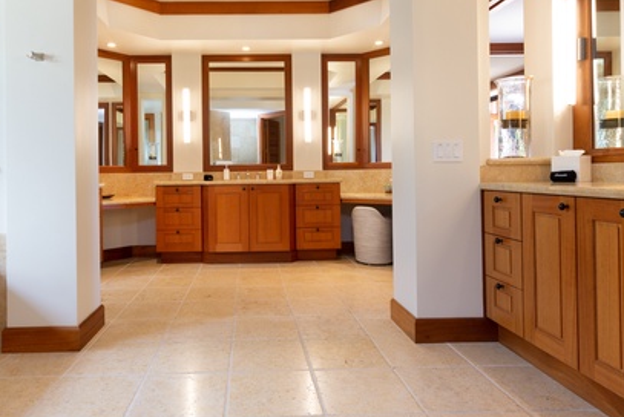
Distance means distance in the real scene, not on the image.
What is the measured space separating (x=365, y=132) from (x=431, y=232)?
2793mm

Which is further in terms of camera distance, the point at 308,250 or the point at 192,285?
the point at 308,250

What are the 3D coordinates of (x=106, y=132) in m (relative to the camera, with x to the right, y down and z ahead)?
(-2.52, -0.93, 4.71)

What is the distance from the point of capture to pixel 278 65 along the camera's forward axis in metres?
4.99

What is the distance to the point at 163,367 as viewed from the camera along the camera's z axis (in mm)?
2126

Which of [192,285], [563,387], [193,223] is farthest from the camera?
[193,223]

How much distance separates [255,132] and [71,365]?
3450 millimetres

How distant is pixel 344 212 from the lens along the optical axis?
203 inches

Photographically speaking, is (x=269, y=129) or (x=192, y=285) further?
(x=269, y=129)

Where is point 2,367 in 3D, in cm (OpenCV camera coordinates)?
(-162, 83, 205)

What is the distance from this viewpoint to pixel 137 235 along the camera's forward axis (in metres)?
4.78

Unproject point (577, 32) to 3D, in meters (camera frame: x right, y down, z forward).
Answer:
(1.58, -1.07, 2.60)

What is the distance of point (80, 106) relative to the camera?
2.24 m

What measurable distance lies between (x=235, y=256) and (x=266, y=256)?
1.12 ft

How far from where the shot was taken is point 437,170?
8.29 ft

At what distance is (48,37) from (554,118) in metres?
3.04

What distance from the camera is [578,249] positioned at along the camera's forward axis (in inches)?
73.8

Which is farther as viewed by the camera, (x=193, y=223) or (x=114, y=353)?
(x=193, y=223)

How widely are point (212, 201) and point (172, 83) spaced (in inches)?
62.5

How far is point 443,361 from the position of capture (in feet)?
7.70

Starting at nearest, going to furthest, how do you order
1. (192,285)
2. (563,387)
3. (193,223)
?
(563,387), (192,285), (193,223)

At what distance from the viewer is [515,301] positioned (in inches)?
91.5

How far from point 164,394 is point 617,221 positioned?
1958 mm
